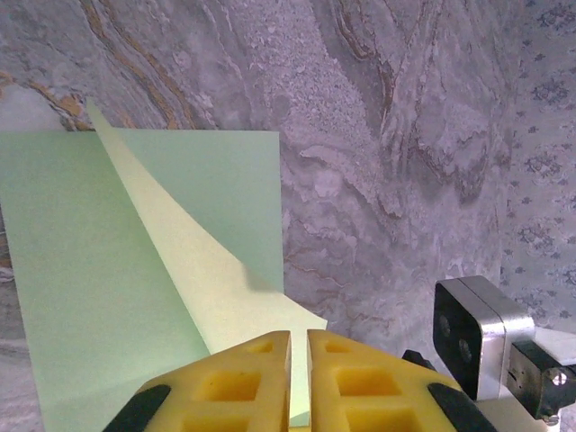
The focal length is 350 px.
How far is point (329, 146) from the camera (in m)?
0.189
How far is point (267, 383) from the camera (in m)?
0.064
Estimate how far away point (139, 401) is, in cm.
5.9
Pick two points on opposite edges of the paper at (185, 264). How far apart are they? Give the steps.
Actual size: about 9.8 cm
Edge pixels: (20, 296), (280, 246)
Size in pixels = sqrt((280 - 20)^2 + (296 - 246)^2) = 265 px
